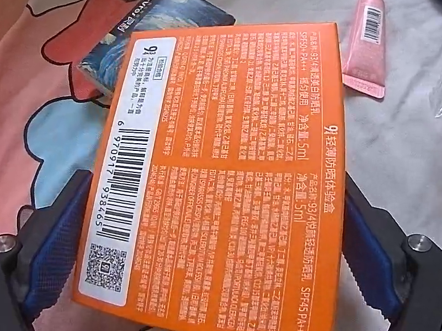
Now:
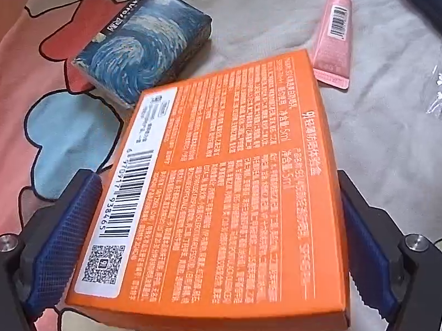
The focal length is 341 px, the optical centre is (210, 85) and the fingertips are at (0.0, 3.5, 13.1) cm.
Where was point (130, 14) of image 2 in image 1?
[143, 13]
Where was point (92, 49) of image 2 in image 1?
[101, 51]
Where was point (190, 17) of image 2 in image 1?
[211, 17]
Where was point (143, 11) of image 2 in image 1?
[158, 10]
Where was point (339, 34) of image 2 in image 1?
[373, 37]
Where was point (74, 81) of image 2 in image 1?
[79, 87]
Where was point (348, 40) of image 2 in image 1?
[383, 44]
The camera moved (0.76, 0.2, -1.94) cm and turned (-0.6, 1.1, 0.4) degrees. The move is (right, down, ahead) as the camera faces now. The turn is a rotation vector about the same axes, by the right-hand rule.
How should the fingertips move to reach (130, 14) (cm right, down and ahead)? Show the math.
Same point in image 1: (143, 13)
Lens distortion: small
Corrected for the turn = (143, 13) rotated by (0.6, -1.1, -0.4) degrees = (135, 9)
Shift in x = 135 - 130 = 5 px, too small to triangulate
Depth ≈ 17.7 cm
Right of the camera ≈ -4.3 cm
Down from the camera ≈ -3.8 cm
Offset = (right, down, depth) - fingertips = (-4.3, -3.8, 17.7) - (0.0, 3.5, 13.1) = (-4.3, -7.3, 4.6) cm
Between the fingers? no
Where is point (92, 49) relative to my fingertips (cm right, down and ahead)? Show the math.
Same point in image 1: (101, 51)
Lens distortion: small
Corrected for the turn = (101, 51) rotated by (0.6, -1.1, -0.4) degrees = (93, 48)
Shift in x = 93 - 92 = 1 px, too small to triangulate
Depth ≈ 16.8 cm
Right of the camera ≈ -6.1 cm
Down from the camera ≈ -1.9 cm
Offset = (right, down, depth) - fingertips = (-6.1, -1.9, 16.8) - (0.0, 3.5, 13.1) = (-6.1, -5.4, 3.7) cm
Between the fingers? no
